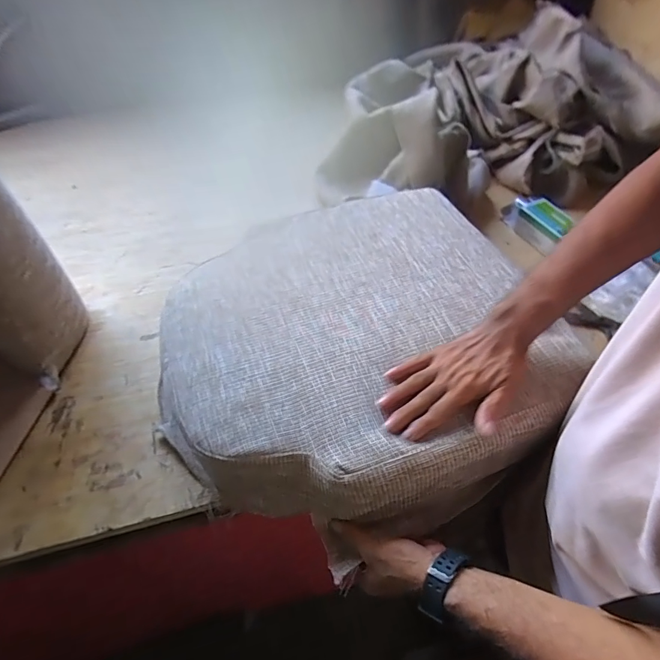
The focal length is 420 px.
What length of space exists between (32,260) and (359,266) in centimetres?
43.9

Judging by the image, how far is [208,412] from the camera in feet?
1.608

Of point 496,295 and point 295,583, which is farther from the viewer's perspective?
point 295,583

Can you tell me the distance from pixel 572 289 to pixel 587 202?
566mm

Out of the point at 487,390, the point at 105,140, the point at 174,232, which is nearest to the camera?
the point at 487,390

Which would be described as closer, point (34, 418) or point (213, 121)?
point (34, 418)

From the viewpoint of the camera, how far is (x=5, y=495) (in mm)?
574

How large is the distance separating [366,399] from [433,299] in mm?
180

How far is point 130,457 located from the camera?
1.925ft

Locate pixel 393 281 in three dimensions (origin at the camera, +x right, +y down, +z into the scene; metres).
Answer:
(0.093, -0.064, 0.600)

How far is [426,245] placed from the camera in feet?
2.142

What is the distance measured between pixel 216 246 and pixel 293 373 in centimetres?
48.1

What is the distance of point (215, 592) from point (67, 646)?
0.969 feet

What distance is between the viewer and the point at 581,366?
0.466 meters

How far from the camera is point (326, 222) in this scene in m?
0.724

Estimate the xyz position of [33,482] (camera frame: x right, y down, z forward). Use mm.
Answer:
(-375, 201, 582)

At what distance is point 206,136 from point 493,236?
2.916 feet

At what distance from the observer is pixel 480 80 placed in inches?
39.73

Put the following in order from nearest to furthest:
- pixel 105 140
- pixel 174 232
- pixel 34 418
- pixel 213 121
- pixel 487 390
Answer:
pixel 487 390 → pixel 34 418 → pixel 174 232 → pixel 105 140 → pixel 213 121

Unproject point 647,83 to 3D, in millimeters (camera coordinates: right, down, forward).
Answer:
(669, -512, 877)

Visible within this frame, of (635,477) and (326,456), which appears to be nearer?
(635,477)

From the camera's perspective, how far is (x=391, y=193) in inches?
30.76

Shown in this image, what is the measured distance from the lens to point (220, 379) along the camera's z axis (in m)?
0.516
